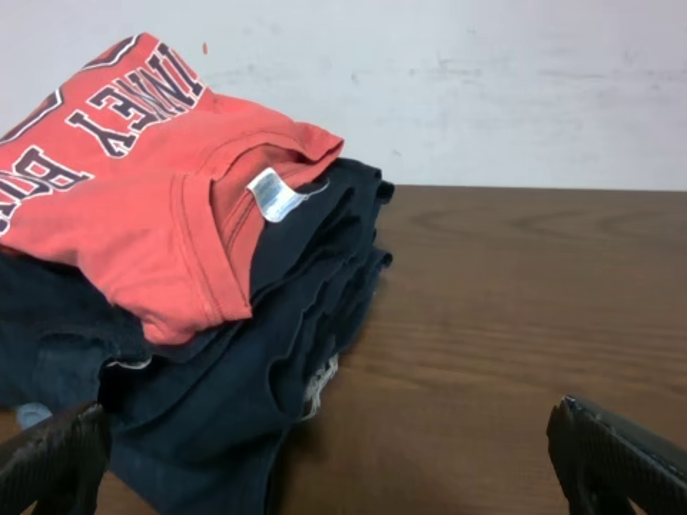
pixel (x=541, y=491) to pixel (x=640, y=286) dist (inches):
9.9
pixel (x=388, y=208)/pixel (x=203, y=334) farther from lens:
pixel (x=388, y=208)
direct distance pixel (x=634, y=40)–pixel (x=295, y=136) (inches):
16.4
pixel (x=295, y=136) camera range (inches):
14.1
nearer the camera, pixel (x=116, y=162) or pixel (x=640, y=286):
pixel (x=116, y=162)
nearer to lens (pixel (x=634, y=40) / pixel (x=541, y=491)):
pixel (x=541, y=491)
